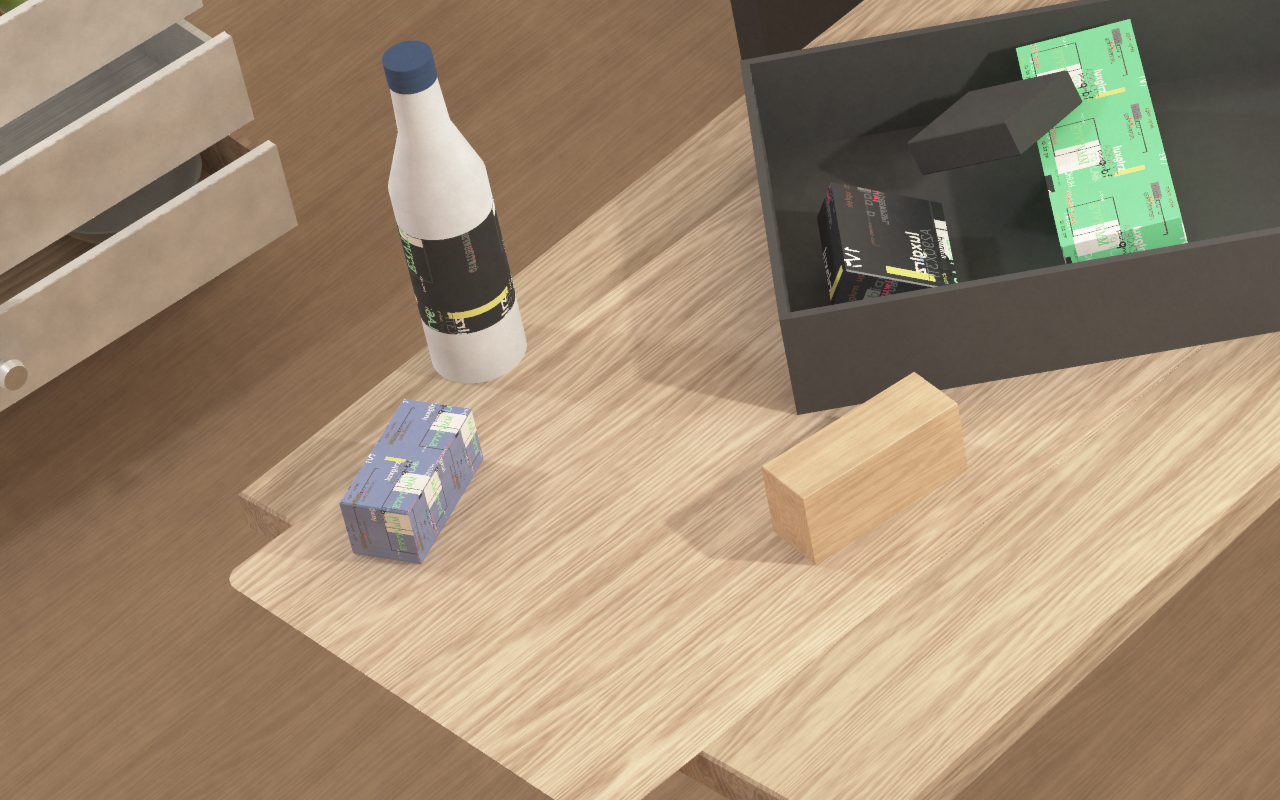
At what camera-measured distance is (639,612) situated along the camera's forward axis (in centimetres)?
276.5

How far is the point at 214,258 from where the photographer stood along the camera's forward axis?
14.039 feet

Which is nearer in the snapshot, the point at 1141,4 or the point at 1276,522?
the point at 1141,4

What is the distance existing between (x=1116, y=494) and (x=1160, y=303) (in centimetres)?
13.2

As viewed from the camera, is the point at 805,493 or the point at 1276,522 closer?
the point at 805,493

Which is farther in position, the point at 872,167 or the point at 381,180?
the point at 381,180

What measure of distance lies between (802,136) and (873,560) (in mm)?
393

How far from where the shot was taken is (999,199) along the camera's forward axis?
2.990m

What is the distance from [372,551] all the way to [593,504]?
134 millimetres

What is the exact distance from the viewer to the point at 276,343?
14.431ft

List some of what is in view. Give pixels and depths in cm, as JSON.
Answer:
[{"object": "box", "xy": [1105, 148], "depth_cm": 289.5}]

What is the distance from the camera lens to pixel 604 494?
9.340 feet

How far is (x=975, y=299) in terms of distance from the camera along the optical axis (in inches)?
111.19

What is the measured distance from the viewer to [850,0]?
453.4 cm

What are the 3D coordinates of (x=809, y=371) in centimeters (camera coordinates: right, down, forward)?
(10.1, -1.7, 285.1)

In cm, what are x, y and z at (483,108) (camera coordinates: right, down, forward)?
(-15.1, -28.1, 461.7)

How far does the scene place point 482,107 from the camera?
15.153 ft

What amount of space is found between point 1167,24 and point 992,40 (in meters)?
0.111
